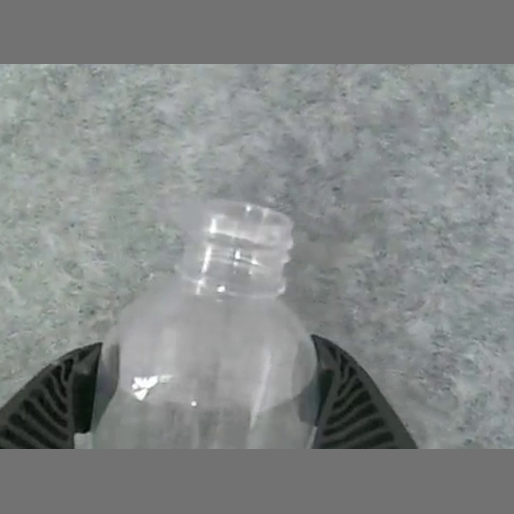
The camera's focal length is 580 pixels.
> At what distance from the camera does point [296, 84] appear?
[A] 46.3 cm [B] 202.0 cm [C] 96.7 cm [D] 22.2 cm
[D]
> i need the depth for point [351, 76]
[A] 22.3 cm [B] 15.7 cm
[A]
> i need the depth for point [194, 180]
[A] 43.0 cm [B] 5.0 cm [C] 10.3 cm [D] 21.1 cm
[D]
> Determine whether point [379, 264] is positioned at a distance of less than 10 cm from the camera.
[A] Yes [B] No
[B]
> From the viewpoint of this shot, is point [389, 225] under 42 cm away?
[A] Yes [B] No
[A]
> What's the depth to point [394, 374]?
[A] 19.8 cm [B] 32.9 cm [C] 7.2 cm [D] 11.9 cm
[A]
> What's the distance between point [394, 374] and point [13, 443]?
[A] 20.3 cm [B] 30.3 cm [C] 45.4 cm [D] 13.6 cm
[D]
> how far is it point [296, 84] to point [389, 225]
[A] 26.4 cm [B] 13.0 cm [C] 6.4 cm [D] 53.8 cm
[C]
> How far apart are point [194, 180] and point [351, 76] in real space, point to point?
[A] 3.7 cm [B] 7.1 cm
[B]
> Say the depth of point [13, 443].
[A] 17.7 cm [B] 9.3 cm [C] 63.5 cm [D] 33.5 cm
[B]
